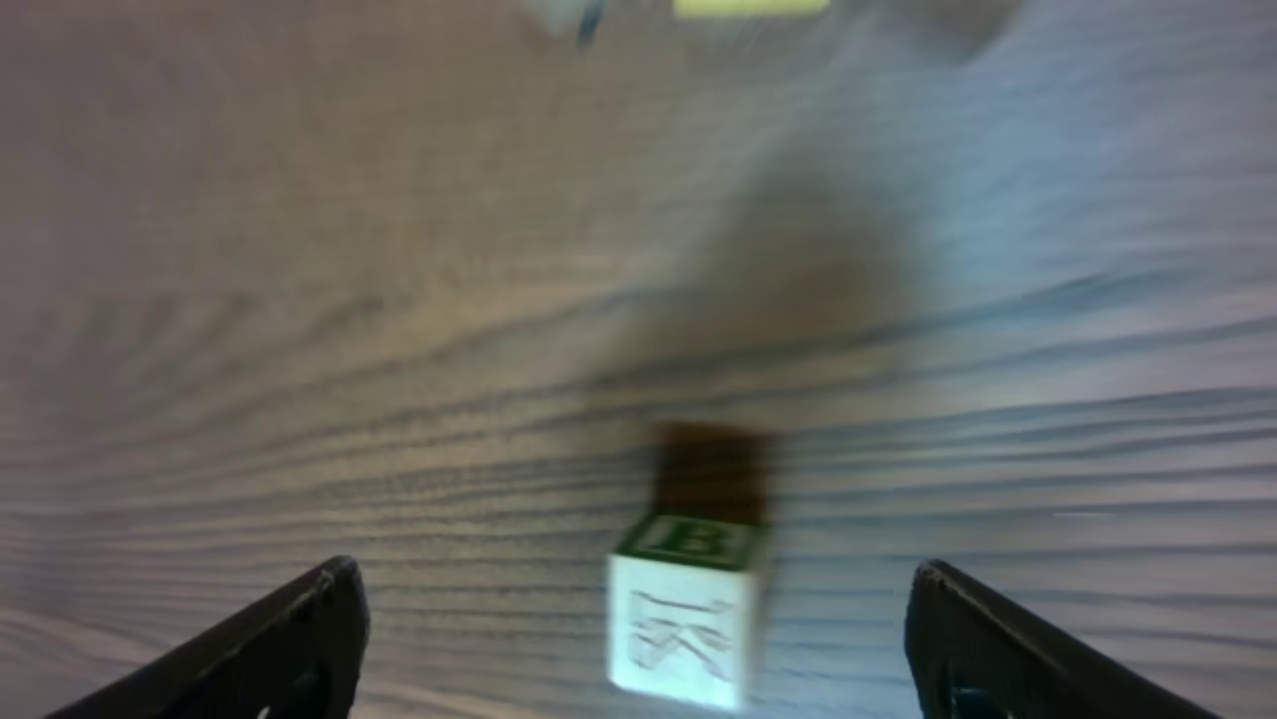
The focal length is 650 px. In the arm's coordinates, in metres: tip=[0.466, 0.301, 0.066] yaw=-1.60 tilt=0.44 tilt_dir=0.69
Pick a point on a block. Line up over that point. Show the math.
Block: at (689, 560)
Where the gripper would land: (715, 471)
Error right in the picture ≈ -0.001 m
Error up in the picture ≈ -0.012 m
Picture right, in the arm's axes = (cos(yaw), sin(yaw)) = (cos(-1.60), sin(-1.60)) = (-0.029, -1.000)
Picture up, in the arm's axes = (-sin(yaw), cos(yaw)) = (1.000, -0.029)
Move = error right × picture right + error up × picture up = -0.001 × (-0.029, -1.000) + (-0.012) × (1.000, -0.029) = (-0.012, 0.001) m
New position = tip + move = (0.466, 0.301) + (-0.012, 0.001) = (0.454, 0.302) m
Distance to move = √((-0.012)² + 0.001²) = 0.012 m
Lined up already (within 0.02 m)? 0.012 < 0.02, so yes
